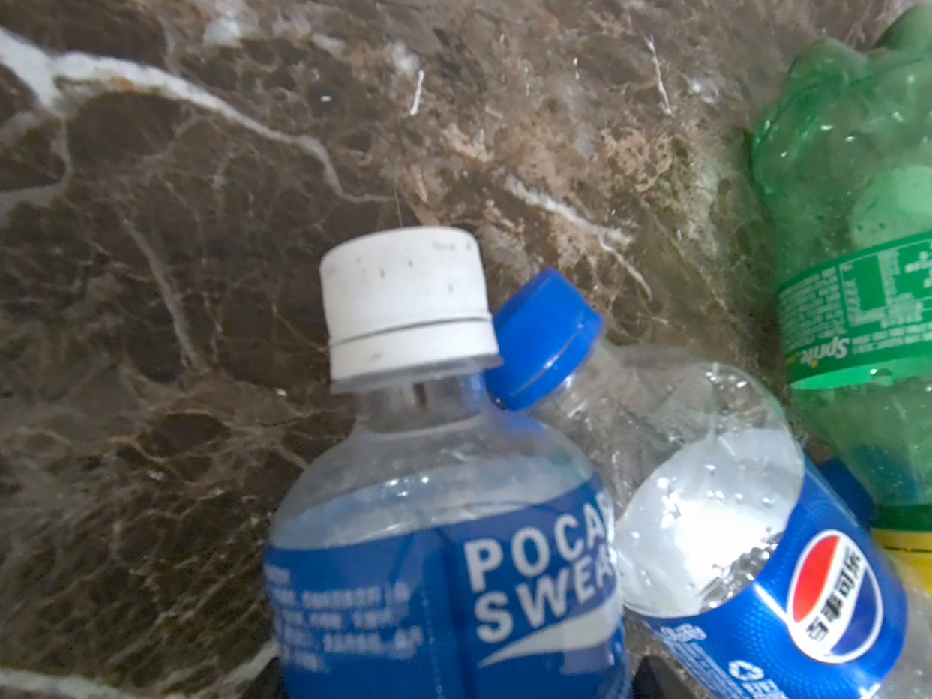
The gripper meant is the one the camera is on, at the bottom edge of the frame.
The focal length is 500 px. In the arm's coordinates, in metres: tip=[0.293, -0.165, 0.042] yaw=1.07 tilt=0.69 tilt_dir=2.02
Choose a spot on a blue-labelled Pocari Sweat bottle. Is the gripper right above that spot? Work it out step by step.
Blue-labelled Pocari Sweat bottle: at (434, 574)
Where the gripper would land: (459, 692)
Offset right in the image ≈ -0.017 m
Offset up in the image ≈ 0.028 m
Image right, in the arm's axes = (cos(yaw), sin(yaw)) = (cos(1.07), sin(1.07)) = (0.480, 0.877)
Image up, in the arm's axes = (-sin(yaw), cos(yaw)) = (-0.877, 0.480)
Move = offset right * image right + offset up * image up = -0.017 * (0.480, 0.877) + 0.028 * (-0.877, 0.480) = (-0.033, -0.001) m
New position = tip + move = (0.293, -0.165) + (-0.033, -0.001) = (0.260, -0.166) m
Length of the move = sqrt((-0.033)^2 + (-0.001)^2) = 0.033 m
Lined up (within 0.02 m)? 0.033 >= 0.02, so no
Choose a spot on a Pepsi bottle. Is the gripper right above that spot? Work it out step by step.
Pepsi bottle: at (762, 589)
Where the gripper would land: (459, 692)
Offset right in the image ≈ 0.063 m
Offset up in the image ≈ 0.015 m
Image right, in the arm's axes = (cos(yaw), sin(yaw)) = (cos(1.07), sin(1.07)) = (0.480, 0.877)
Image up, in the arm's axes = (-sin(yaw), cos(yaw)) = (-0.877, 0.480)
Move = offset right * image right + offset up * image up = 0.063 * (0.480, 0.877) + 0.015 * (-0.877, 0.480) = (0.017, 0.062) m
New position = tip + move = (0.293, -0.165) + (0.017, 0.062) = (0.310, -0.103) m
Length of the move = sqrt(0.017^2 + 0.062^2) = 0.064 m
Lined up (within 0.02 m)? 0.064 >= 0.02, so no
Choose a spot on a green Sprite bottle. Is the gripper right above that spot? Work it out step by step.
Green Sprite bottle: at (895, 302)
Where the gripper would land: (459, 692)
Offset right in the image ≈ 0.127 m
Offset up in the image ≈ 0.080 m
Image right, in the arm's axes = (cos(yaw), sin(yaw)) = (cos(1.07), sin(1.07)) = (0.480, 0.877)
Image up, in the arm's axes = (-sin(yaw), cos(yaw)) = (-0.877, 0.480)
Move = offset right * image right + offset up * image up = 0.127 * (0.480, 0.877) + 0.080 * (-0.877, 0.480) = (-0.009, 0.150) m
New position = tip + move = (0.293, -0.165) + (-0.009, 0.150) = (0.284, -0.015) m
Length of the move = sqrt((-0.009)^2 + 0.150^2) = 0.150 m
Lined up (within 0.02 m)? 0.150 >= 0.02, so no
